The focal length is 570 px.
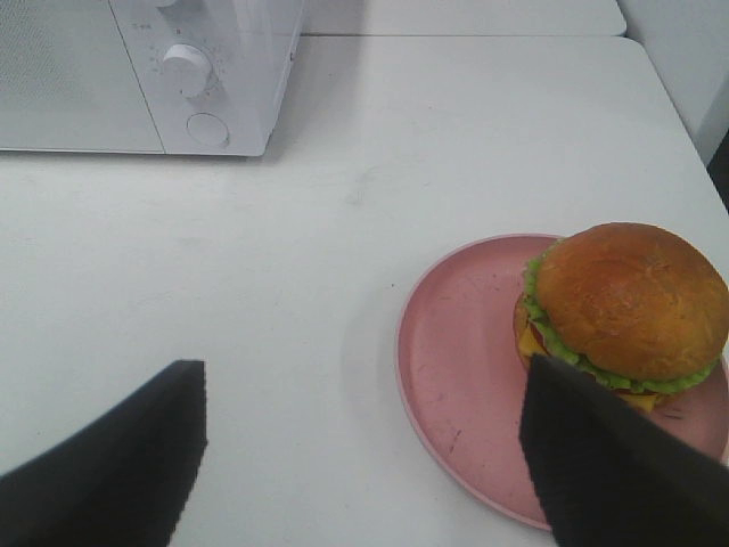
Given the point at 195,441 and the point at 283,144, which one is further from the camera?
the point at 283,144

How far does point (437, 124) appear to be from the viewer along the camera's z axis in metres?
0.580

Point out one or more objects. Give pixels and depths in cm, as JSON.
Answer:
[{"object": "burger", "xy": [627, 309], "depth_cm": 31.2}]

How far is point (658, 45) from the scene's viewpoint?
0.640 meters

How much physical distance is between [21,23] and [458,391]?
0.430 metres

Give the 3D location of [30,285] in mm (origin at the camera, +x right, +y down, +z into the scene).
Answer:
(-266, 28, 457)

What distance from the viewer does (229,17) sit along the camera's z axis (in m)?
0.426

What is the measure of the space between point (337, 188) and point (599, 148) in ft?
0.839

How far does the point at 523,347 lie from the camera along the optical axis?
367 mm

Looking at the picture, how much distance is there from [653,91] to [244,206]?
1.460ft

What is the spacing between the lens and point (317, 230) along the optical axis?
0.487 meters

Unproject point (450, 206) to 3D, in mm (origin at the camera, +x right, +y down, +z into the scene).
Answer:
(76, -39, 502)

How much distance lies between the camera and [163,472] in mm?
97

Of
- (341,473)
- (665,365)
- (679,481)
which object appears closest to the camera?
(679,481)

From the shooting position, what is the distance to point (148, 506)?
3.58 inches

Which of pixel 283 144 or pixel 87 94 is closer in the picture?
pixel 87 94

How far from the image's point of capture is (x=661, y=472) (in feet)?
0.247

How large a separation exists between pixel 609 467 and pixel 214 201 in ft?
1.536
